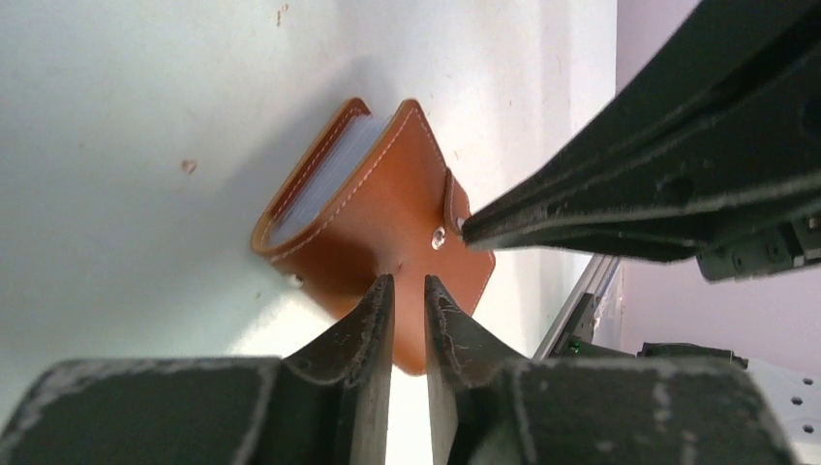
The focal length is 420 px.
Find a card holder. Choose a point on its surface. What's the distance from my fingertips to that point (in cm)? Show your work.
Where the fingertips would meet: pixel (408, 283), depth ≈ 14.9 cm
Card holder: pixel (363, 217), depth ≈ 13.6 cm
Ahead = object depth - fingertip depth = 13.6 - 14.9 = -1.3 cm
Right of the fingertips ≈ -1.4 cm
Down from the fingertips ≈ -2.3 cm
Total distance = √(ahead² + right² + down²) = √((-1.3)² + (-1.4)² + (-2.3)²) = 3.0 cm
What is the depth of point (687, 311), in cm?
64.8
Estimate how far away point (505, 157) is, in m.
0.279
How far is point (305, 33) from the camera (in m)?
0.142
